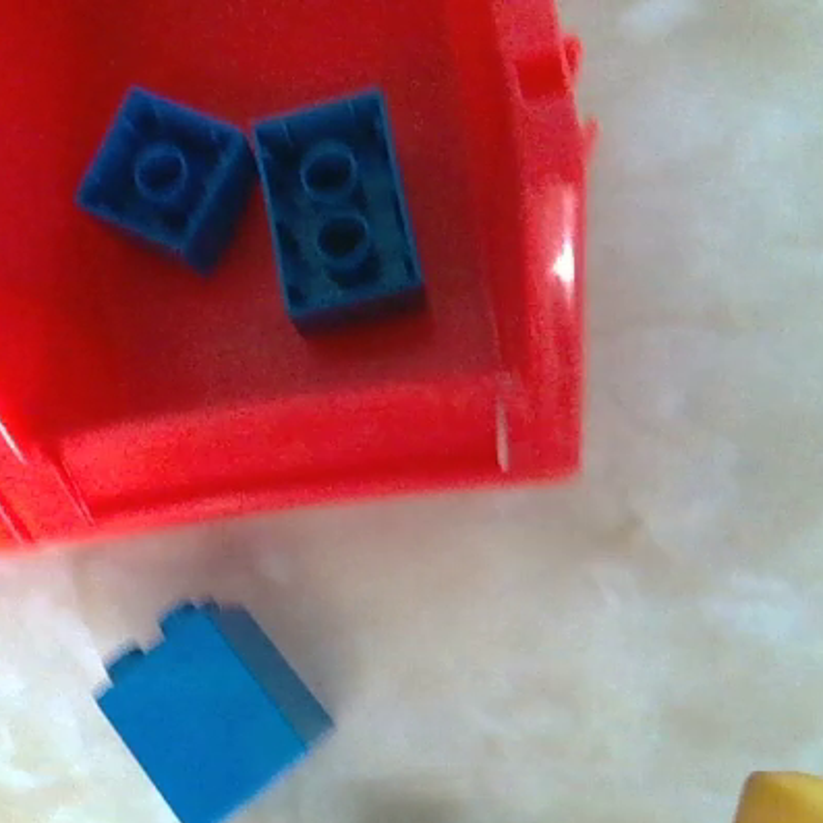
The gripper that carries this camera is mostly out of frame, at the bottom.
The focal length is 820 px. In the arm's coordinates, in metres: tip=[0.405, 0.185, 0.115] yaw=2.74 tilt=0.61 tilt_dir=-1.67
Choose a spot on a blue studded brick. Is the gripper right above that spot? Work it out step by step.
Blue studded brick: pixel (210, 716)
Going straight down, the gripper lands at: (429, 708)
Gap right in the image ≈ -0.043 m
Gap up in the image ≈ 0.001 m
Image right, in the arm's axes = (cos(yaw), sin(yaw)) = (cos(2.74), sin(2.74)) = (-0.920, 0.391)
Image up, in the arm's axes = (-sin(yaw), cos(yaw)) = (-0.391, -0.920)
Move = gap right × image right + gap up × image up = -0.043 × (-0.920, 0.391) + 0.001 × (-0.391, -0.920) = (0.039, -0.018) m
Goal = tip + move = (0.405, 0.185) + (0.039, -0.018) = (0.444, 0.167) m
Length of the move = √(0.039² + (-0.018)²) = 0.043 m
Lined up (within 0.02 m)? 0.043 ≥ 0.02, so no
